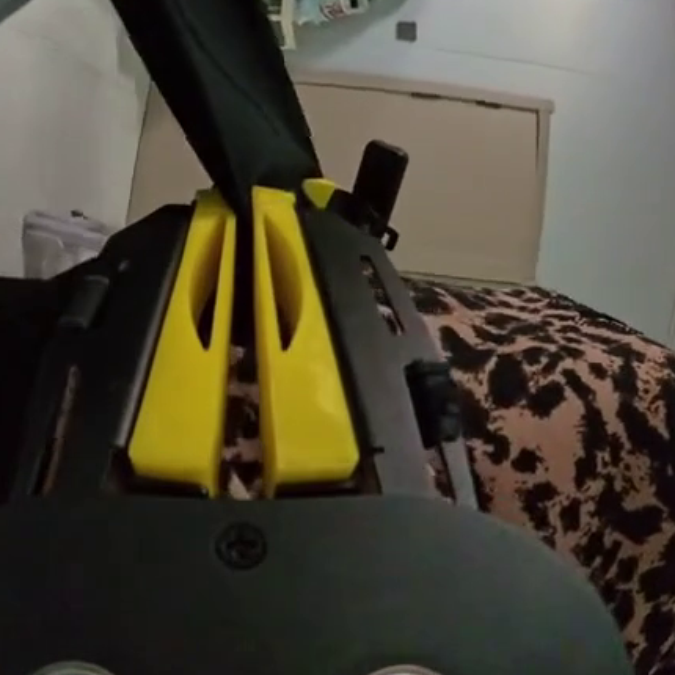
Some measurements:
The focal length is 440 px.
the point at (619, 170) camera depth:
2074 millimetres
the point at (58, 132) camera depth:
1230 millimetres
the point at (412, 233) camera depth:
2125 millimetres
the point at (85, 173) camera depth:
1485 millimetres
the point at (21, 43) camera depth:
888 millimetres
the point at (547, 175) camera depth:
2073 millimetres
